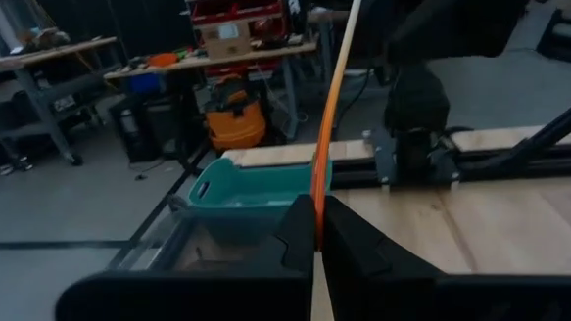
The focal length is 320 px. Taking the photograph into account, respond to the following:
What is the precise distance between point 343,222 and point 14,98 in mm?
3929

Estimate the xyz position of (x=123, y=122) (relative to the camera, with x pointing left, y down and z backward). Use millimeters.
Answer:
(1374, -321, -2716)

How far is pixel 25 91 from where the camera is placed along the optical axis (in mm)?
2758

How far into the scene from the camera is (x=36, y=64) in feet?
10.171

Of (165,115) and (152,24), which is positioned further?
(152,24)

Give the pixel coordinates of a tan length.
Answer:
(328, 126)

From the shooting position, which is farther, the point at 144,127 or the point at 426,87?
the point at 144,127

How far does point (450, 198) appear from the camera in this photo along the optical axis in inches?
18.66

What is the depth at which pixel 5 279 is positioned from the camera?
1.750m

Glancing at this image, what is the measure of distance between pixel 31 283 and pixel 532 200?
2.178 m

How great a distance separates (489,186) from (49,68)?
3953 millimetres

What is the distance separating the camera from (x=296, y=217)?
85 mm

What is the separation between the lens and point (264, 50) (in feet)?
8.308

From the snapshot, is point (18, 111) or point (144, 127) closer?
point (144, 127)

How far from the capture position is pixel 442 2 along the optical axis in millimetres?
135

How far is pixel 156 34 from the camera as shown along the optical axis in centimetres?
395.2

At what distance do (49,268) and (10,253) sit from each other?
415 mm

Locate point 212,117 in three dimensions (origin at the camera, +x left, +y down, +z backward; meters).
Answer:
(0.570, -0.331, -2.481)
